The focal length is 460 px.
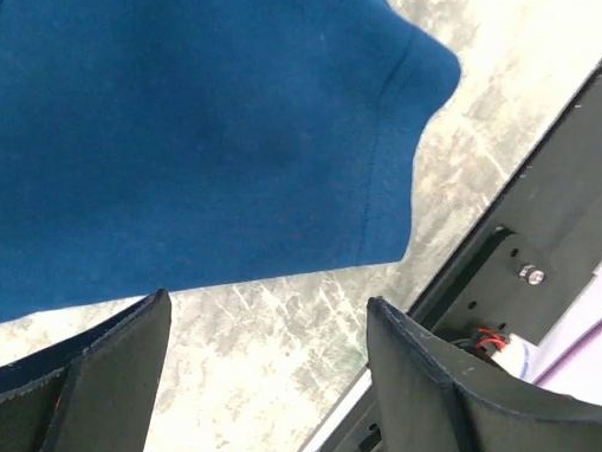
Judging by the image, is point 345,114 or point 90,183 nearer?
point 90,183

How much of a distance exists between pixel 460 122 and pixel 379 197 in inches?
2.24

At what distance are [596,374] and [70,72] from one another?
46.1 centimetres

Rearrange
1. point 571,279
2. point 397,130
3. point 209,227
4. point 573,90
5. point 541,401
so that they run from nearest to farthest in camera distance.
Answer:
point 541,401, point 209,227, point 397,130, point 573,90, point 571,279

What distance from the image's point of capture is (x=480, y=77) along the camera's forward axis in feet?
0.765

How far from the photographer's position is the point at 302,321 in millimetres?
248

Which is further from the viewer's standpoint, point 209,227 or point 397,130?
point 397,130

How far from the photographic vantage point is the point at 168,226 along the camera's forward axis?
0.193 metres

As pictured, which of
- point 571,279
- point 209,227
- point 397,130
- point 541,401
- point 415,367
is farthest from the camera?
point 571,279

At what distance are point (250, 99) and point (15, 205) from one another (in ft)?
0.316

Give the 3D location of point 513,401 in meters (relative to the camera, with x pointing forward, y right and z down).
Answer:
(0.070, 0.033, 0.027)

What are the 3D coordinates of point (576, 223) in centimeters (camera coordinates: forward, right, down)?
(30.2, 17.7, -0.2)

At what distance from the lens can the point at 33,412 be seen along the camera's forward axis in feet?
0.226

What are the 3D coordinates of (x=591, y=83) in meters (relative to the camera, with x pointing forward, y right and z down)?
(0.265, 0.162, -0.079)

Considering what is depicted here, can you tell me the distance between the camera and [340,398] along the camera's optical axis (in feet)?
0.940

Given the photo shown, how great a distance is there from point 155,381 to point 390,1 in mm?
174

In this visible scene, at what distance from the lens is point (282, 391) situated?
0.264m

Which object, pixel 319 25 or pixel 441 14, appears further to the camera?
pixel 441 14

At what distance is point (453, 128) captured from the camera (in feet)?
0.782

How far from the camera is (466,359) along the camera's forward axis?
0.311 ft

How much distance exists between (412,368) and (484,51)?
185 mm

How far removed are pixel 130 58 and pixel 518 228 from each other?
9.31 inches

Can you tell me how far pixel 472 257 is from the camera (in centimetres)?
28.2
